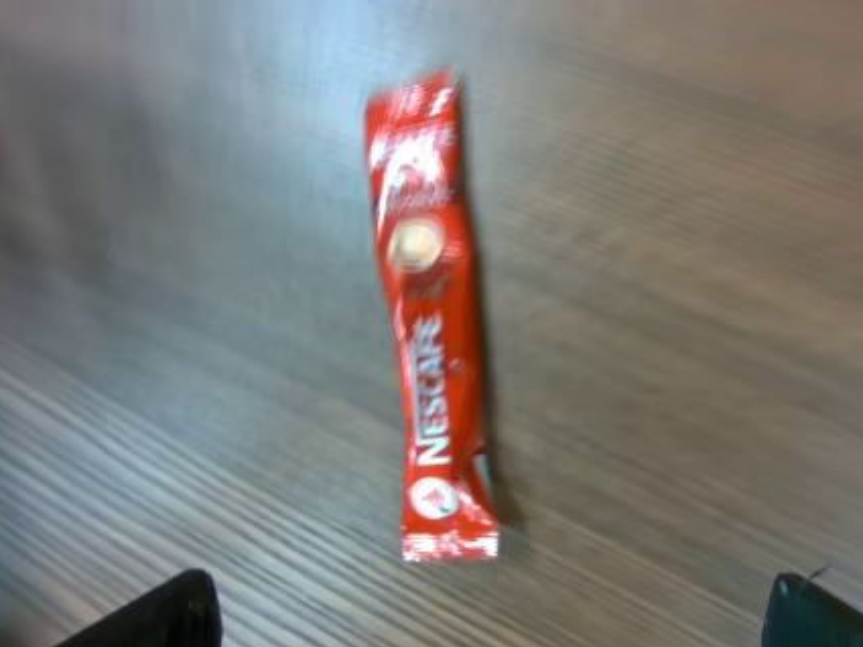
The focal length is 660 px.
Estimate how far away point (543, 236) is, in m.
0.21
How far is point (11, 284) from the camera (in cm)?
28.1
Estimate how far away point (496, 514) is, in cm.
22.5
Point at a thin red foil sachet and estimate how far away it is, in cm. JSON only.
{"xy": [413, 124], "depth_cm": 21.7}
